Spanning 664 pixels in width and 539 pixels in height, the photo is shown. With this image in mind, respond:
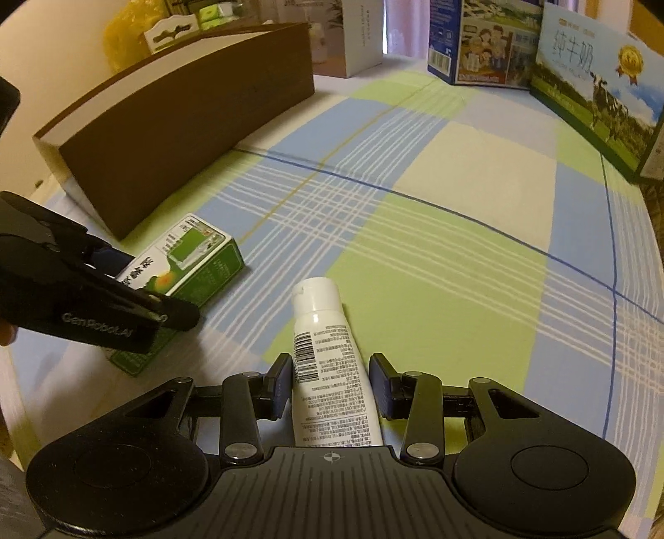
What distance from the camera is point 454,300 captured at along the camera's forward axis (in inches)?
7.41

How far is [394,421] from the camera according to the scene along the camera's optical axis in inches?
5.20

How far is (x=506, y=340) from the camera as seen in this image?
0.169m

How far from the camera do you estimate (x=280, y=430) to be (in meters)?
0.144

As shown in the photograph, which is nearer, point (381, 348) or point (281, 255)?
point (381, 348)

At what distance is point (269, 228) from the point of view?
0.780 feet

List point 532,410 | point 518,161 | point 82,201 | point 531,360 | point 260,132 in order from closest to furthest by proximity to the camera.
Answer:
point 532,410, point 531,360, point 82,201, point 518,161, point 260,132

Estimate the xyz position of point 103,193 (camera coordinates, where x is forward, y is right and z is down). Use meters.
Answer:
(0.208, -0.199, -0.082)

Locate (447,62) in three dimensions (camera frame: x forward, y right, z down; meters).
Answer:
(0.380, 0.188, -0.363)

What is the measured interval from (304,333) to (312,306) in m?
0.014

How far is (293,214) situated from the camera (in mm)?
245

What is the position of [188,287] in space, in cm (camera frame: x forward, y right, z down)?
(17.9, -8.9, 0.0)

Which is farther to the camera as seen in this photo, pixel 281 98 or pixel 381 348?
pixel 281 98

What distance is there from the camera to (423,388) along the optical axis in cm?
8.8

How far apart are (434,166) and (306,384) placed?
239mm

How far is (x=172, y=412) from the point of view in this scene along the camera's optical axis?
0.068 m

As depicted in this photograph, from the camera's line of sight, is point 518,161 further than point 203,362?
Yes

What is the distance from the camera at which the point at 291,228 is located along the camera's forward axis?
23.5cm

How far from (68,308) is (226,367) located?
0.102 meters

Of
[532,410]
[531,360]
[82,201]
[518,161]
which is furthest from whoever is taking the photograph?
[518,161]

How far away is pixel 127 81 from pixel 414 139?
43.6 centimetres

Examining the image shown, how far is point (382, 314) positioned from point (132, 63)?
5.582 feet

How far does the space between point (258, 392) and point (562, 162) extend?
39.7 centimetres
